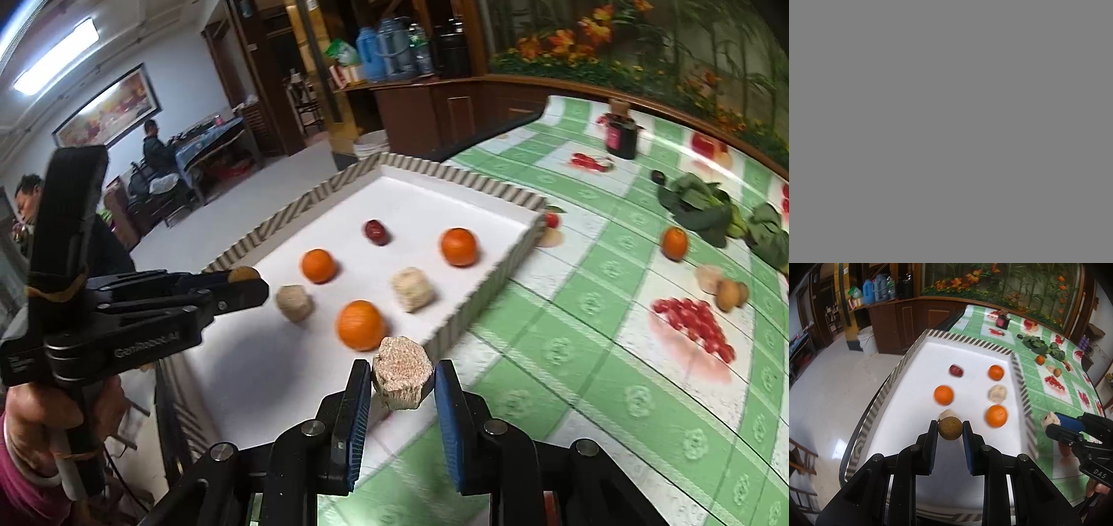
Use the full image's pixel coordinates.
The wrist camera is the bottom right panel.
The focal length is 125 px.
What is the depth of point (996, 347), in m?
0.276
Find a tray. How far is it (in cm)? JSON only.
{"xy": [915, 360], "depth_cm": 25.2}
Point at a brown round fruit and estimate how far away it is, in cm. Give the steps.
Position in the image: (950, 431)
Endpoints: (950, 416), (950, 440)
Apparent span = 440 - 416 = 24 px
True span ≈ 2.3 cm
Depth = focal length * true span / apparent span = 125 * 2.3 / 24 = 12.0 cm
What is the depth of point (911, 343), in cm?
149.3
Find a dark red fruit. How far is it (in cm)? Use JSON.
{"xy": [956, 370], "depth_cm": 22.7}
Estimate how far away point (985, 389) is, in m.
0.227
